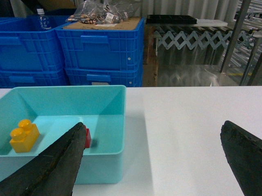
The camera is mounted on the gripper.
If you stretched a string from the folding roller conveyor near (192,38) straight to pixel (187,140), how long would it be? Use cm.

127.4

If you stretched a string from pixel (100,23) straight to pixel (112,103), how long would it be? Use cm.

47.2

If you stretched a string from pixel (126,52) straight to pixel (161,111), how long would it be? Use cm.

27.1

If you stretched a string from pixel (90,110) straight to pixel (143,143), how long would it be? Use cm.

18.8

